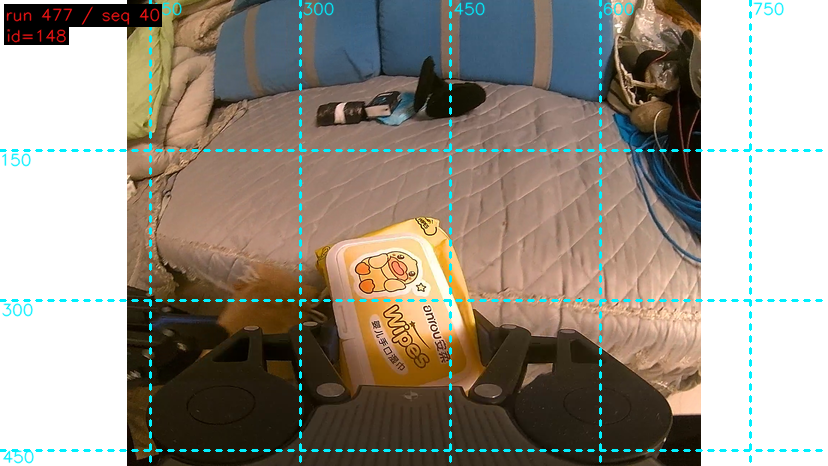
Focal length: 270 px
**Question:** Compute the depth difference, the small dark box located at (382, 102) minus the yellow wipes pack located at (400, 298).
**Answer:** approx. 13.0 inches

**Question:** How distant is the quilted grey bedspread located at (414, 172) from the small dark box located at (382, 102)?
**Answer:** approx. 7.5 inches

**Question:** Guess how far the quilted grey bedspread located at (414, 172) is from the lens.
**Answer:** approx. 14.5 inches

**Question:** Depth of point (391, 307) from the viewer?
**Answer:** approx. 4.4 inches

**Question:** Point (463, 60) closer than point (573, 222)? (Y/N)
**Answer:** N

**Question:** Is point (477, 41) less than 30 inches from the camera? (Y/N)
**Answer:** Y

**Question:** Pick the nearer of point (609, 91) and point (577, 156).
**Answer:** point (577, 156)

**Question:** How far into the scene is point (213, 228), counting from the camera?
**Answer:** approx. 14.5 inches

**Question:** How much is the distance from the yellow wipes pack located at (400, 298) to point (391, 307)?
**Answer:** approx. 0.2 inches

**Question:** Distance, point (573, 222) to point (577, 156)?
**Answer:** approx. 6.0 inches

